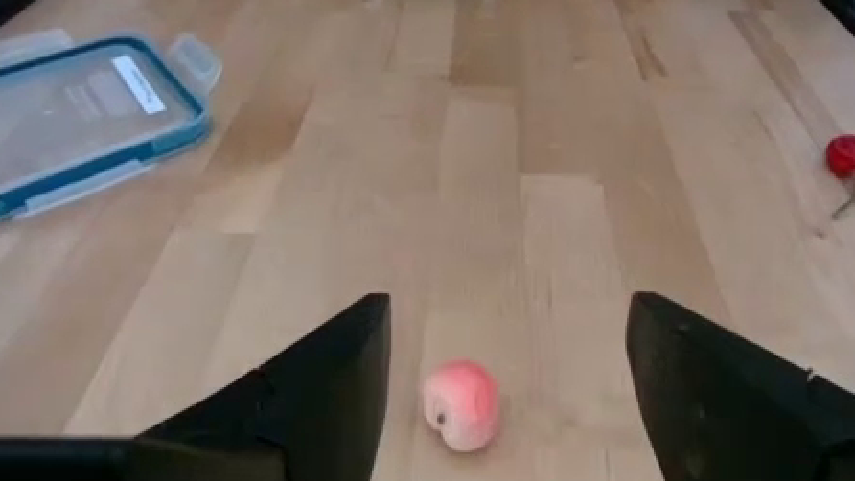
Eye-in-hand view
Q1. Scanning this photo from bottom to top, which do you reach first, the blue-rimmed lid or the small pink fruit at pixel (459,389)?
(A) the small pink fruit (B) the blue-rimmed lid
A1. A

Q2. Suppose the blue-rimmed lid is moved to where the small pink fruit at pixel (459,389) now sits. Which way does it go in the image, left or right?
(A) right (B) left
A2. A

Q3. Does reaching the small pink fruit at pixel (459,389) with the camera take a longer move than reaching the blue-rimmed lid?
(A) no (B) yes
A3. A

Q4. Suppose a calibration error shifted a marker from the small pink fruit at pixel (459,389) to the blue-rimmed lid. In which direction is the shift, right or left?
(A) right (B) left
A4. B

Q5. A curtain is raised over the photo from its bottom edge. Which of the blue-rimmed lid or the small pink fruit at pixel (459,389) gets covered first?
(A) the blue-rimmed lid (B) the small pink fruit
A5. B

